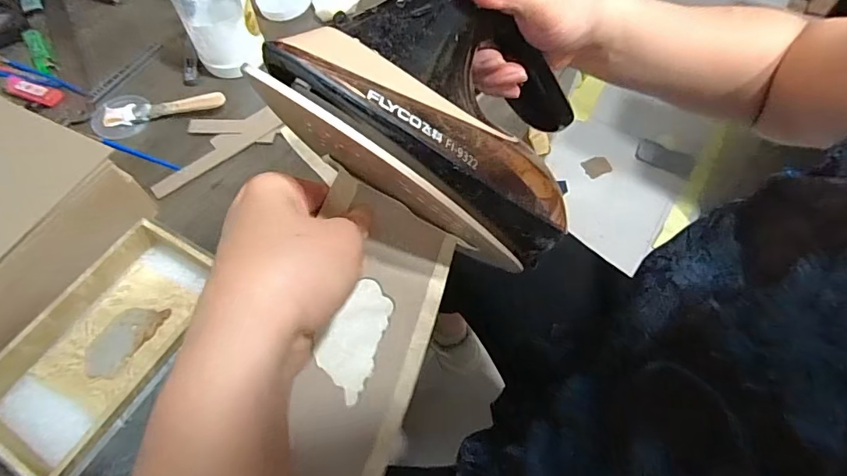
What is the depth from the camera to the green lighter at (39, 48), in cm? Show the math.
Opposite edges: (30, 28), (49, 74)
True size across the line of sight ~ 6.1 cm
Size in pixels = sqrt((49 - 30)**2 + (74 - 28)**2) = 50 px
Focal length ~ 470 px
Distance = focal length * true size / size in pixels = 470 * 6.1 / 50 = 57.3 cm
